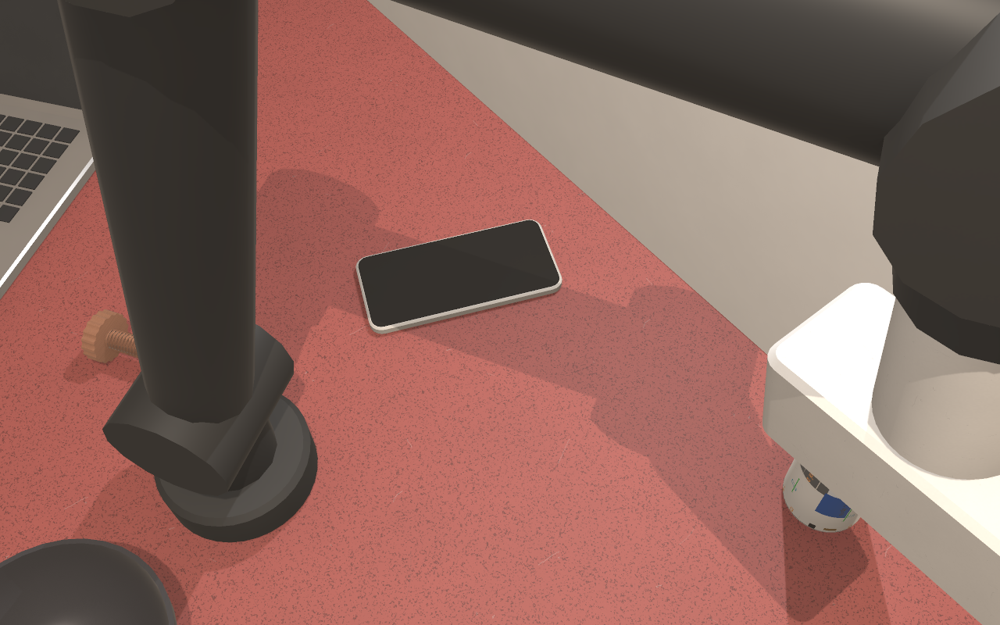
Operator: Judge whether the phone at pixel (457, 276) lies more than 100 centimetres away from the camera.
Robot: No.
Operator: For the log: distance between the phone at pixel (457, 276) and pixel (201, 462)? In centimetres, please. No need to be exact. Don't use digits.
Robot: Twenty-seven centimetres.
Operator: How far from the camera would you say pixel (764, 475) is? In centimetres, please. No need to be exact. Don't use digits.
Robot: Sixty-four centimetres.
Operator: Which one is farther, camera-wise: pixel (580, 135) or pixel (296, 428)?
Robot: Pixel (580, 135).
Operator: Find the distance between pixel (201, 462) and the camera. In centimetres, please. No need to be exact. Don't use digits.
Robot: Fifty-two centimetres.
Operator: Camera-to-pixel (32, 289) range? In centimetres, please. No need to be exact. Don't use digits.
Robot: Seventy-four centimetres.
Operator: What distance is pixel (454, 282) from the camera at? In centimetres, please. No need to be exact. Don't use digits.
Robot: Seventy-three centimetres.
Operator: How far do you reckon pixel (764, 475) is from pixel (493, 358)? In centimetres, please. No need to be exact. Don't use digits.
Robot: Twenty-one centimetres.
